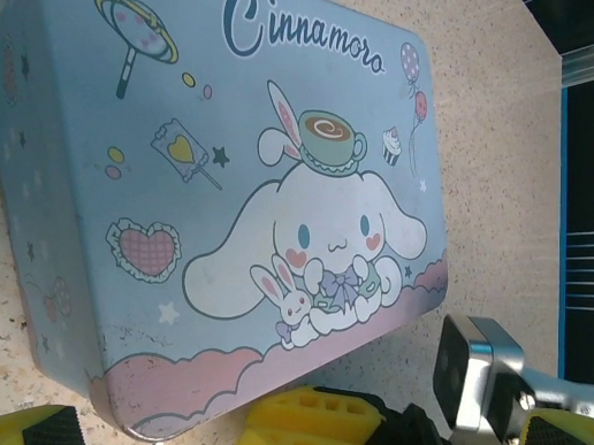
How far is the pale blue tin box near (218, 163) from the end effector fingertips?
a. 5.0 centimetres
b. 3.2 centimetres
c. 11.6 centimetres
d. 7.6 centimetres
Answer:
d
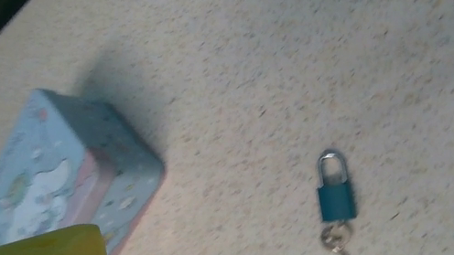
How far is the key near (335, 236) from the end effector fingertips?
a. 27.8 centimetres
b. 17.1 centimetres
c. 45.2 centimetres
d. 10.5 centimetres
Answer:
b
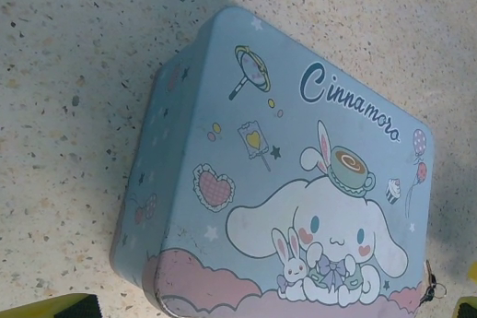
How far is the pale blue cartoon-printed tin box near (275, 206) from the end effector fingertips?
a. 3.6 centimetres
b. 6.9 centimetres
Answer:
b
